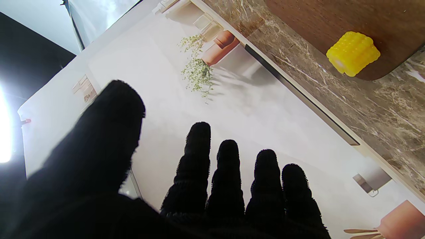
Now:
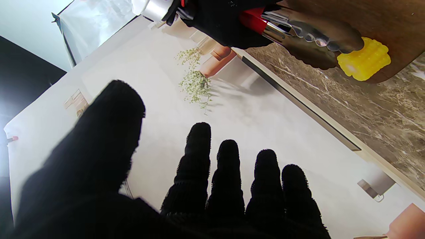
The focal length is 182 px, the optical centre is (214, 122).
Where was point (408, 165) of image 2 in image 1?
[402, 163]
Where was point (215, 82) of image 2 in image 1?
[217, 70]
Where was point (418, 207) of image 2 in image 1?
[412, 204]
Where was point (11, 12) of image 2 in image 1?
out of view
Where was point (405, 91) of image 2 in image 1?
[400, 90]
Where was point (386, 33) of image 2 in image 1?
[379, 29]
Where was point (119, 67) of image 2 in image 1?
[124, 53]
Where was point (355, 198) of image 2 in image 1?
[349, 191]
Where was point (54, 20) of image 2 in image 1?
[63, 3]
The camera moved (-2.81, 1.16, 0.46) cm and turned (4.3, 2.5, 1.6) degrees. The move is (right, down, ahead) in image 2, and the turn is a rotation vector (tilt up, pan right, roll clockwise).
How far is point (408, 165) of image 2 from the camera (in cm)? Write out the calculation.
In image 1: (402, 163)
Lens distortion: too large to triangulate
Estimated depth ≈ 34.0 cm
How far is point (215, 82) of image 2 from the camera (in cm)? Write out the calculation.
In image 1: (217, 70)
Lens distortion: small
Without the rotation = (217, 70) rotated by (-4.3, -2.5, -1.6) degrees = (208, 85)
Shift in x = 208 - 215 = -7 px, too small to triangulate
Estimated depth ≈ 73.5 cm
